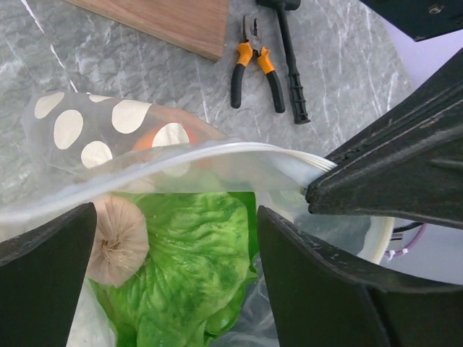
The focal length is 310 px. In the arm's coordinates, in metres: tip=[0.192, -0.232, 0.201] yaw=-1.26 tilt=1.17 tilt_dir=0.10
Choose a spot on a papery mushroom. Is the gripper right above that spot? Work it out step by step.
Papery mushroom: at (118, 242)
Where the gripper would land: (143, 220)
Gap right in the image ≈ -0.013 m
Gap up in the image ≈ -0.014 m
Image right, in the arm's axes = (cos(yaw), sin(yaw)) = (cos(-1.26), sin(-1.26)) = (0.306, -0.952)
Image up, in the arm's axes = (-sin(yaw), cos(yaw)) = (0.952, 0.306)
Move = gap right × image right + gap up × image up = -0.013 × (0.306, -0.952) + (-0.014) × (0.952, 0.306) = (-0.017, 0.008) m
New position = tip + move = (0.192, -0.232) + (-0.017, 0.008) = (0.175, -0.224) m
Distance to move = √((-0.017)² + 0.008²) = 0.019 m
Lined up (within 0.02 m)? 0.019 < 0.02, so yes
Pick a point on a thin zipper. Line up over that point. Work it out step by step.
Thin zipper: at (230, 152)
Where the gripper would land: (143, 220)
Gap right in the image ≈ -0.006 m, ignoring height (the point only appears right of the landing spot because of the viewpoint)
Gap up in the image ≈ 0.013 m
Image right, in the arm's axes = (cos(yaw), sin(yaw)) = (cos(-1.26), sin(-1.26)) = (0.306, -0.952)
Image up, in the arm's axes = (-sin(yaw), cos(yaw)) = (0.952, 0.306)
Move = gap right × image right + gap up × image up = -0.006 × (0.306, -0.952) + 0.013 × (0.952, 0.306) = (0.011, 0.010) m
New position = tip + move = (0.192, -0.232) + (0.011, 0.010) = (0.203, -0.222) m
Distance to move = √(0.011² + 0.010²) = 0.015 m
Lined up before the move (within 0.02 m)? 0.015 < 0.02, so yes
